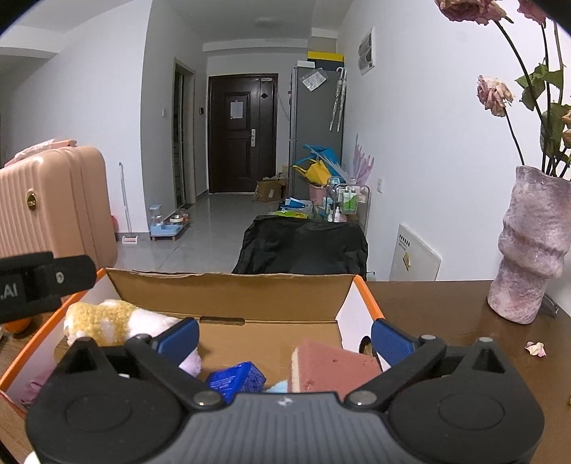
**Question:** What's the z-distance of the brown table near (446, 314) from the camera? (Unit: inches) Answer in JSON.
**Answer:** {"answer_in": 13.2}

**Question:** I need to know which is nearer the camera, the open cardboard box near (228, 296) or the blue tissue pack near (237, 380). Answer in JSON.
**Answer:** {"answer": "blue tissue pack"}

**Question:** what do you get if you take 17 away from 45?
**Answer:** 45 minus 17 is 28.

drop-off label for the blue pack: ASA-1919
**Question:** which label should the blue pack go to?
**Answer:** The blue pack should go to ASA-1919.

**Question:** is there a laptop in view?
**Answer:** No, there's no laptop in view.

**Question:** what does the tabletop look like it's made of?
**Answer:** dark brown wood

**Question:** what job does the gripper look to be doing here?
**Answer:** It seems to be picking items out of an open box or putting them in.

